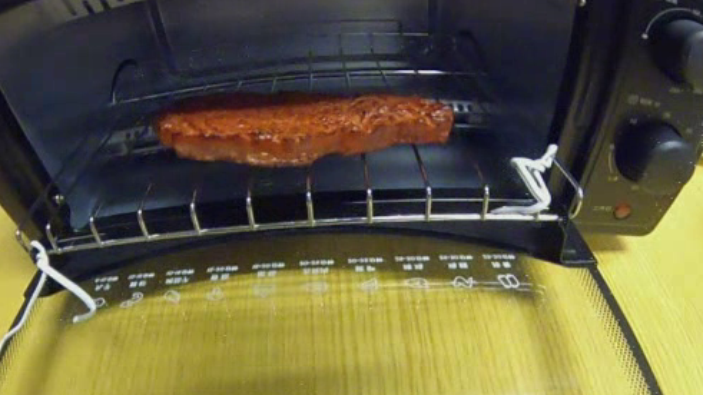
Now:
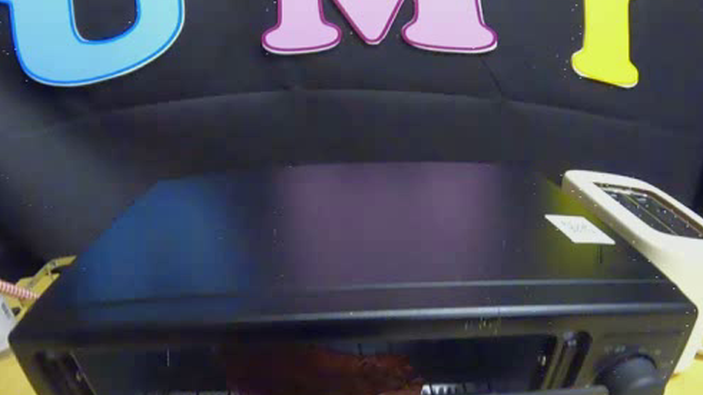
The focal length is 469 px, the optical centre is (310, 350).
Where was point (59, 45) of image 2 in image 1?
out of view
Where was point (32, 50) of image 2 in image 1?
out of view
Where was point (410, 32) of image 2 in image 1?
out of view
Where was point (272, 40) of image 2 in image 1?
out of view
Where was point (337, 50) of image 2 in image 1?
out of view
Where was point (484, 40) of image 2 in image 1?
out of view
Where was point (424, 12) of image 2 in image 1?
out of view
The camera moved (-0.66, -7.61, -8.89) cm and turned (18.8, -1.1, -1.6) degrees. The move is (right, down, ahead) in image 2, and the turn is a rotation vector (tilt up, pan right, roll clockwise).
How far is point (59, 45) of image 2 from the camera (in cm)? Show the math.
In image 1: out of view, so can't triangulate
Estimated depth ≈ 52.2 cm
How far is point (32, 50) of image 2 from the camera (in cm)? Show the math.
In image 1: out of view, so can't triangulate
Estimated depth ≈ 51.6 cm
